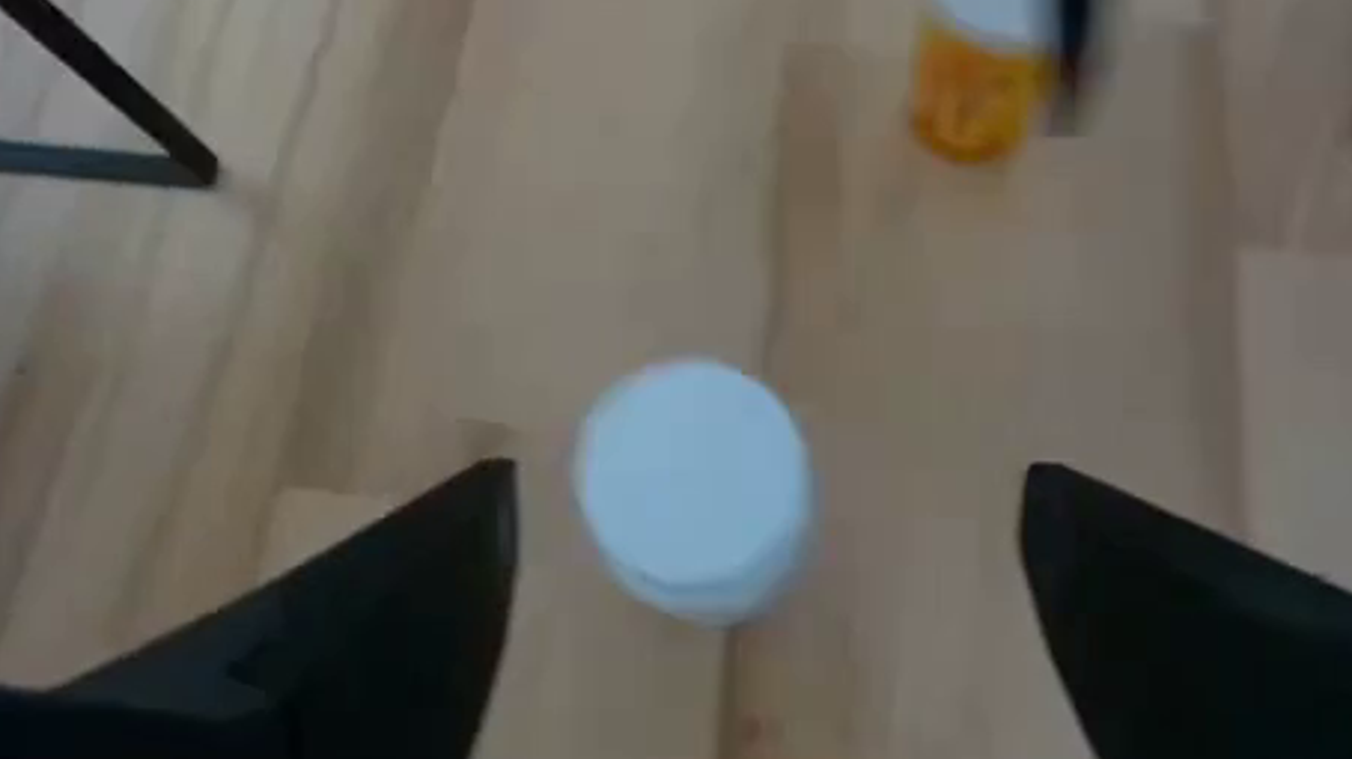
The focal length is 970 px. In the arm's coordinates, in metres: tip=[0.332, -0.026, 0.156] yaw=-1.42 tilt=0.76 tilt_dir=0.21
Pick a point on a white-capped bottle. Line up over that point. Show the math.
White-capped bottle: pixel (692, 486)
Where the gripper would land: (779, 658)
Offset right in the image ≈ -0.017 m
Offset up in the image ≈ 0.022 m
Image right, in the arm's axes = (cos(yaw), sin(yaw)) = (cos(-1.42), sin(-1.42)) = (0.150, -0.989)
Image up, in the arm's axes = (-sin(yaw), cos(yaw)) = (0.989, 0.150)
Move = offset right × image right + offset up × image up = -0.017 × (0.150, -0.989) + 0.022 × (0.989, 0.150) = (0.019, 0.020) m
Goal = tip + move = (0.332, -0.026) + (0.019, 0.020) = (0.351, -0.006) m
Length of the move = √(0.019² + 0.020²) = 0.028 m
Lined up already (within 0.02 m)? 0.028 ≥ 0.02, so no
